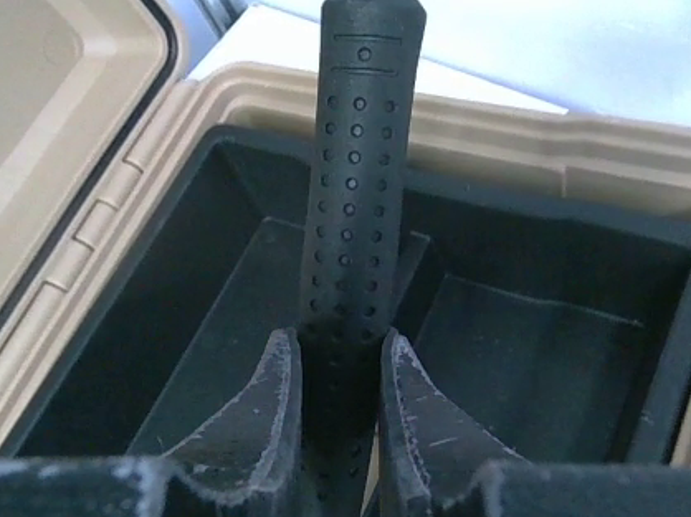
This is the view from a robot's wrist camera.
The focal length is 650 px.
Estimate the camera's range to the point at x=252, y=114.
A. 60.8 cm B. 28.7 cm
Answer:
B.
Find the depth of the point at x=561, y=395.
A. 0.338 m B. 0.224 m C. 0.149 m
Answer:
B.
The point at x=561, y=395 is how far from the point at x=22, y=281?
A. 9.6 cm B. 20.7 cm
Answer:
B.
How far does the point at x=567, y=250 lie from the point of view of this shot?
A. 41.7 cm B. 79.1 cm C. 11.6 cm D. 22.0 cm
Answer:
D.
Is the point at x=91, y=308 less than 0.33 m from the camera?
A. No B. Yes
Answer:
B.
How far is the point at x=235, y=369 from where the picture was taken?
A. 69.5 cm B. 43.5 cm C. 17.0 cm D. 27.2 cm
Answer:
D.
